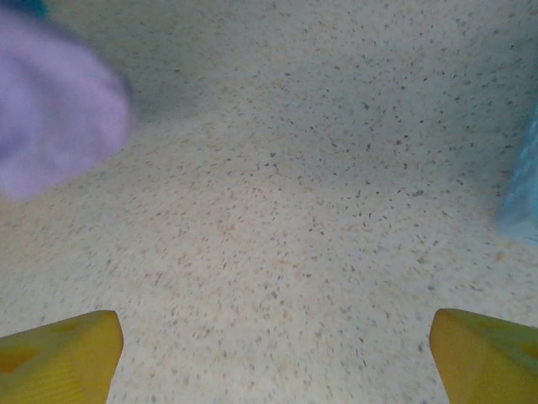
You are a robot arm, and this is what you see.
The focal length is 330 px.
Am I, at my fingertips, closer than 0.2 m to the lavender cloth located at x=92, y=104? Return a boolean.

true

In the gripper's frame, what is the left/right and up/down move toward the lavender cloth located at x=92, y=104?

0.101 m to the left, 0.042 m up

